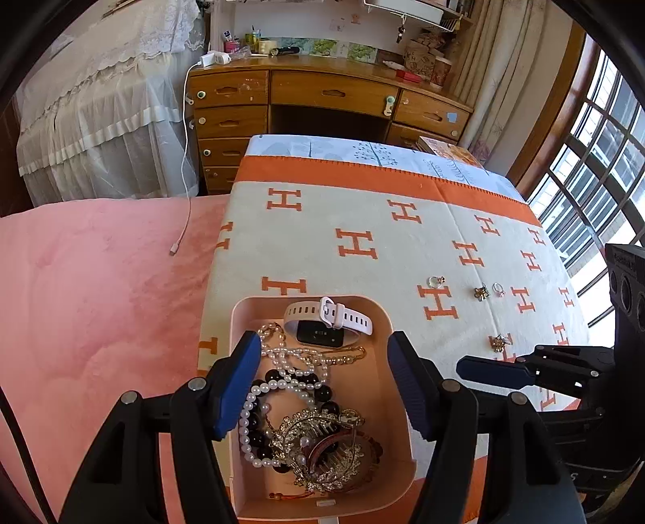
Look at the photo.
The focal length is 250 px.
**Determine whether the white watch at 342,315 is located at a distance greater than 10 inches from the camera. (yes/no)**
no

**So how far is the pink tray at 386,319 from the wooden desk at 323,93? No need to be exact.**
37 inches or so.

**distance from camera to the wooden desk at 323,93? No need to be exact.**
Approximately 30 inches.

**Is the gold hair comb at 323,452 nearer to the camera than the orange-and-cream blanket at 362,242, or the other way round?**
Closer: the gold hair comb

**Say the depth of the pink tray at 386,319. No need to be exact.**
8 inches.

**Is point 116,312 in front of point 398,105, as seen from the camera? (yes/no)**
yes

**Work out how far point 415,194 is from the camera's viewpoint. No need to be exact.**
15 inches from the camera.

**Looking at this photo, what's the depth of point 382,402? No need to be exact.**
Point 382,402 sits about 8 inches away.

